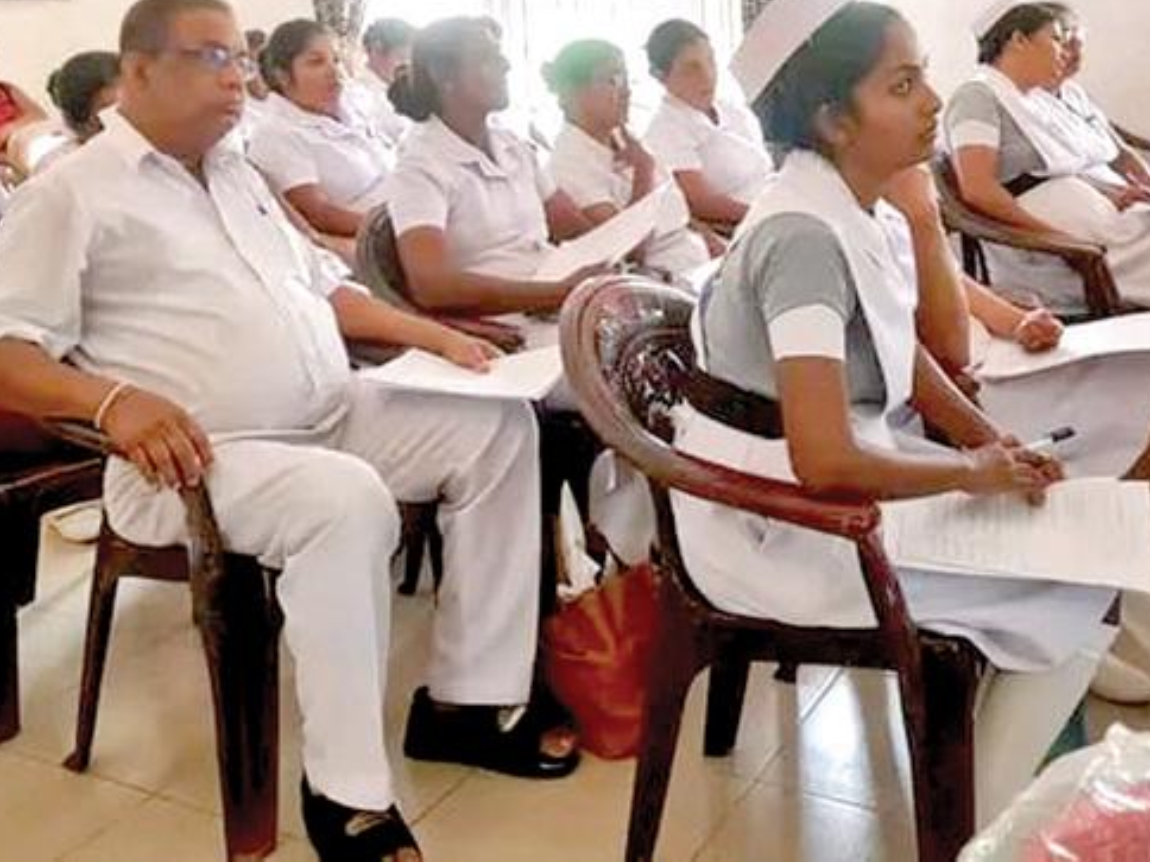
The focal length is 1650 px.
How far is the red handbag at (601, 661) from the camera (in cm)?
247.5
